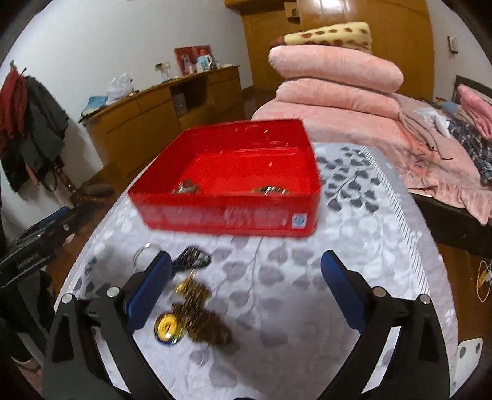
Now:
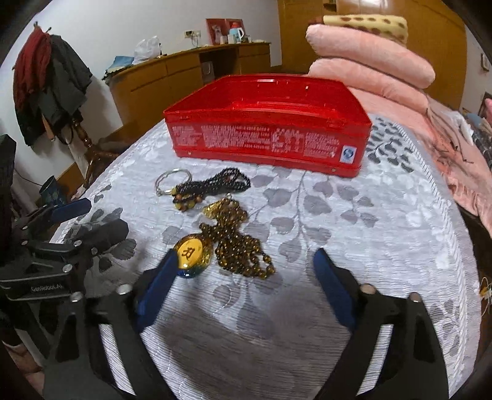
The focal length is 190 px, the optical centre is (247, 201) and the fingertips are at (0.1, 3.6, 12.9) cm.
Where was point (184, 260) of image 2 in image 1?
[164, 333]
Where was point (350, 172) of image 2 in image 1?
[305, 233]
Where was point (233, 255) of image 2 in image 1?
[200, 328]
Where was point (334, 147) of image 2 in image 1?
[284, 216]
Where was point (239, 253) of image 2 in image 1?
[205, 326]
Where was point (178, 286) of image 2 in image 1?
[163, 351]
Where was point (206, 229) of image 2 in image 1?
[177, 308]
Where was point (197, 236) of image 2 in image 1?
[171, 314]
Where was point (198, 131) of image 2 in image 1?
[161, 211]
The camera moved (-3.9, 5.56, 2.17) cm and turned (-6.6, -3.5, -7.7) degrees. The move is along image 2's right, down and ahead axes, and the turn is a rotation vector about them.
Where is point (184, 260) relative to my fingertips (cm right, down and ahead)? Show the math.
Match in image 1: (164, 333)
Lens distortion: too large to triangulate
Depth: about 13.6 cm
Right of the camera: about -4.9 cm
Down from the camera: about 4.6 cm
Offset = (right, down, depth) - fingertips = (-4.9, 4.6, 13.6) - (0.1, 3.6, 12.9) = (-5.0, 1.0, 0.7) cm
Between the fingers? maybe
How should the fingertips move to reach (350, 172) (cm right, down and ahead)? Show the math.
Match in image 1: (305, 233)
Lens distortion: too large to triangulate
Depth: about 18.7 cm
Right of the camera: about 11.6 cm
Down from the camera: about -3.3 cm
Offset = (right, down, depth) - fingertips = (11.6, -3.3, 18.7) - (0.1, 3.6, 12.9) = (11.5, -6.9, 5.8) cm
Between the fingers? no
